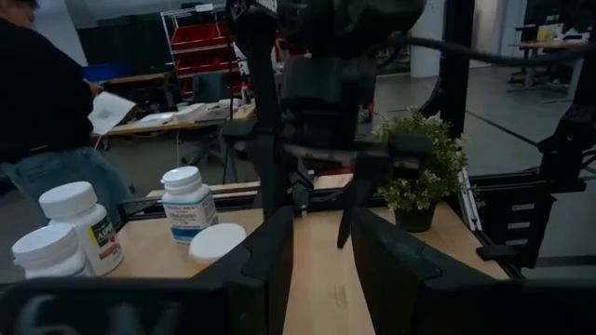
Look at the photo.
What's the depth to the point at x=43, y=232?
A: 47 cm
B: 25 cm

B: 25 cm

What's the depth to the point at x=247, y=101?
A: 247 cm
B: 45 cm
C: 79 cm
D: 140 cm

A: 247 cm

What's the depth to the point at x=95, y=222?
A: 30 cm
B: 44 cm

A: 30 cm

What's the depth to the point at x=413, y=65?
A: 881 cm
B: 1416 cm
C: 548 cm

C: 548 cm

